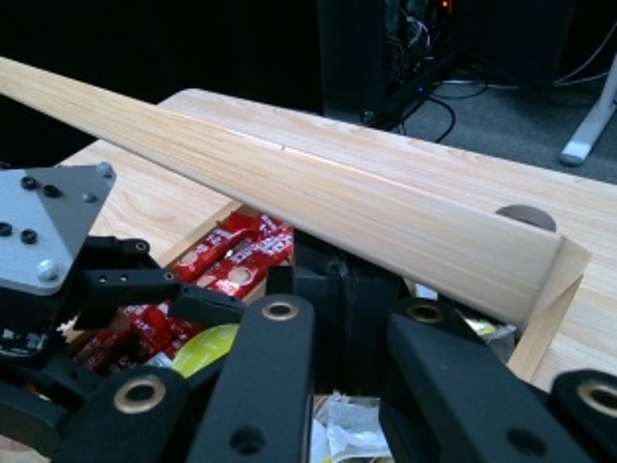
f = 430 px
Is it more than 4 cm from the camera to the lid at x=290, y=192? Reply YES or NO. YES
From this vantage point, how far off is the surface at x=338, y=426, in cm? 20.3 cm
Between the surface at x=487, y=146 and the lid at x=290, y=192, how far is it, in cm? 158.2 cm
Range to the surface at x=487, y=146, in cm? 150.6 cm
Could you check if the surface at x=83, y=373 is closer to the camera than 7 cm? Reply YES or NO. NO
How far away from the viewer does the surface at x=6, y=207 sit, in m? 0.130 m
